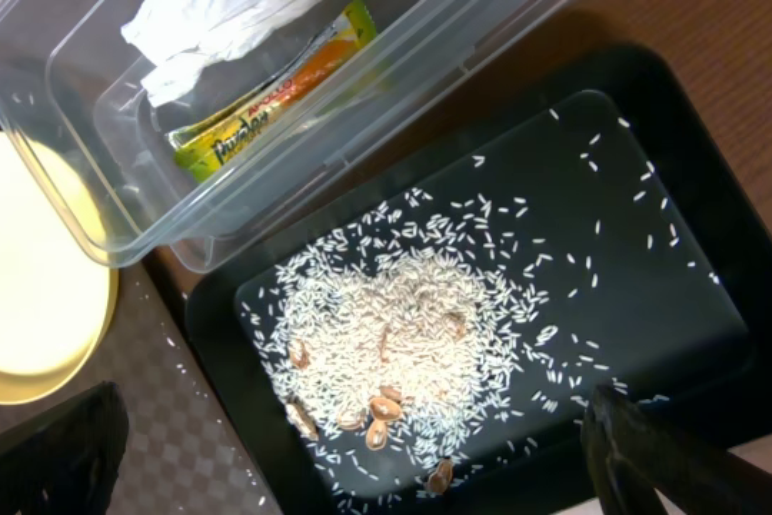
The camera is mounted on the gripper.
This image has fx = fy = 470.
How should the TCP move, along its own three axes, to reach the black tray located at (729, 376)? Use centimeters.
right by 19.2, down by 8.2, forward by 11.6
